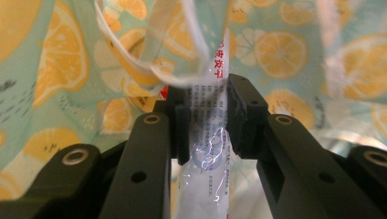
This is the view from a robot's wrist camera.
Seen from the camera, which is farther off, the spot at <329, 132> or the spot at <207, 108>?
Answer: the spot at <329, 132>
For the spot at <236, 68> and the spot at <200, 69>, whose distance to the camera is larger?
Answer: the spot at <236, 68>
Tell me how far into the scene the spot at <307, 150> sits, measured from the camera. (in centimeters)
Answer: 6.3 cm
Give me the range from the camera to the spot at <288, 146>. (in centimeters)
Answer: 6.5 cm
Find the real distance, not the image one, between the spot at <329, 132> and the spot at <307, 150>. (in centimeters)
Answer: 13.9 cm
